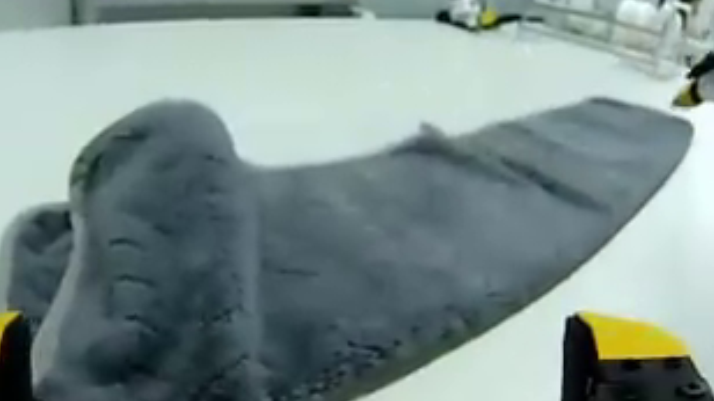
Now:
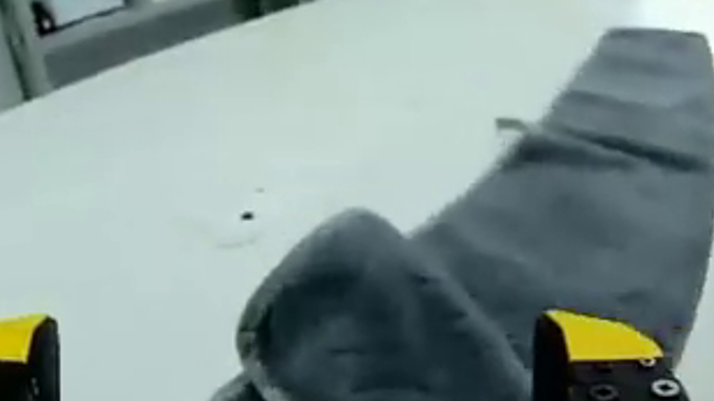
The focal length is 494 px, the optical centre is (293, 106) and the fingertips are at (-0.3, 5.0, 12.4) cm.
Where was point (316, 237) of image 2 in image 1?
[151, 104]
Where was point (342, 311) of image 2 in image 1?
[139, 154]
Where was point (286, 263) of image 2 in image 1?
[125, 118]
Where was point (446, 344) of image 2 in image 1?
[195, 205]
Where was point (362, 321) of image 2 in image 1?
[147, 165]
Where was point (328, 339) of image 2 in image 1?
[123, 177]
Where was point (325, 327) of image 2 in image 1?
[126, 167]
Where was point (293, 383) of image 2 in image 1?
[90, 212]
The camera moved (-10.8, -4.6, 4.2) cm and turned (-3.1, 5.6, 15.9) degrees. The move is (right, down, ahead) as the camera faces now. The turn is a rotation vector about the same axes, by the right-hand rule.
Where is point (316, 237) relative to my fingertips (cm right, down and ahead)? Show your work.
In image 1: (151, 104)
Lens distortion: small
With the camera's turn undone = (151, 104) rotated by (3.1, -5.6, -15.9) degrees = (99, 124)
Parallax in x = 99 − 316 = -217 px
Pixels from centre = 99 − 293 = -194 px
Depth = (focal length × move right − pixels from centre × move ahead) ÷ parallax = (494 × (-10.8) − (-194) × 4.2) ÷ (-217) = (-5335.2 − (-814.8)) ÷ (-217) = -4520.4 ÷ (-217) = 20.8 cm
Right of the camera ≈ 1.0 cm
Down from the camera ≈ 5.7 cm
From the fingertips = (right, down, depth) − fingertips = (1.0, 5.7, 20.8) − (-0.3, 5.0, 12.4) = (1.3, 0.7, 8.4) cm
Between the fingers? no
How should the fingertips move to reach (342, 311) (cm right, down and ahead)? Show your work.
In image 1: (139, 154)
Lens distortion: small
With the camera's turn undone = (139, 154) rotated by (3.1, -5.6, -15.9) degrees = (102, 177)
Parallax in x = 102 − 342 = -240 px
Pixels from centre = 102 − 293 = -191 px
Depth = (focal length × move right − pixels from centre × move ahead) ÷ parallax = (494 × (-10.8) − (-191) × 4.2) ÷ (-240) = (-5335.2 − (-802.2)) ÷ (-240) = -4533 ÷ (-240) = 18.9 cm
Right of the camera ≈ 2.0 cm
Down from the camera ≈ 8.4 cm
From the fingertips = (right, down, depth) − fingertips = (2.0, 8.4, 18.9) − (-0.3, 5.0, 12.4) = (2.3, 3.4, 6.5) cm
Between the fingers? no
